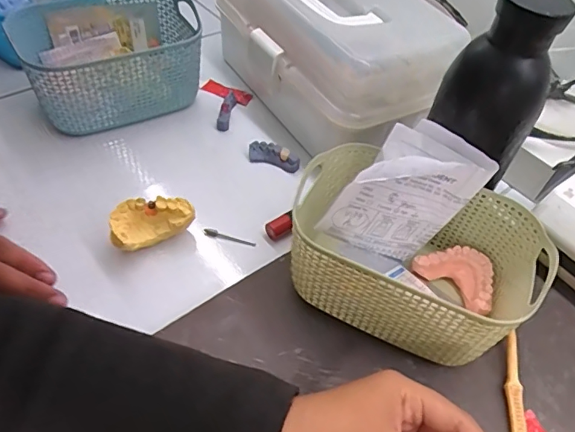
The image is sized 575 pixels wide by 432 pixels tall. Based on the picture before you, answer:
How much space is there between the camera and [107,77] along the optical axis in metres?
0.429

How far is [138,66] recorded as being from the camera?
1.426 feet

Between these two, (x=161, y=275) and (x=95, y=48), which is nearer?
(x=161, y=275)

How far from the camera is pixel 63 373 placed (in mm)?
260

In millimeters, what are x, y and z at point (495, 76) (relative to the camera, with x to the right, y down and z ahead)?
(138, -92, 315)

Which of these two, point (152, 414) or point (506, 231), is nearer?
point (152, 414)

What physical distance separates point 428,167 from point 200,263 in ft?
0.649

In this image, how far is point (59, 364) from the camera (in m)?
0.262

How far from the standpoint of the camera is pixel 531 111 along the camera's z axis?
32.7cm

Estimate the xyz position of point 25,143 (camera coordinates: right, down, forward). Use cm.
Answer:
(-25.5, -7.0, 47.1)

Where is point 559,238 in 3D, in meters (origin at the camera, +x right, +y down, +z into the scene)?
(0.218, 0.018, 0.381)

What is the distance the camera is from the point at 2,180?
47.8 centimetres

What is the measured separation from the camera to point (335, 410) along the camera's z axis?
25.9 cm

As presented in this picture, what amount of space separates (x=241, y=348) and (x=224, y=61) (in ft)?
1.289

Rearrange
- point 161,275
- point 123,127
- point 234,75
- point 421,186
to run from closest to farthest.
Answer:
1. point 421,186
2. point 161,275
3. point 123,127
4. point 234,75

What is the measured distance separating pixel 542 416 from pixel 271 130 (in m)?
0.359

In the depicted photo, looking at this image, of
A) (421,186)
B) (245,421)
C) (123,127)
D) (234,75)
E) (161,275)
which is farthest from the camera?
(234,75)

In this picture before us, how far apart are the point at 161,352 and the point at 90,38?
37.1 cm

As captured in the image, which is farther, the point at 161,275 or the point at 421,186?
the point at 161,275

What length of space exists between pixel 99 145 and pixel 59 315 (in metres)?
0.243

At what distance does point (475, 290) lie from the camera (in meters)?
0.367

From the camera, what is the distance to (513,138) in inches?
13.20

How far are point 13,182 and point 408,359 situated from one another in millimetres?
407
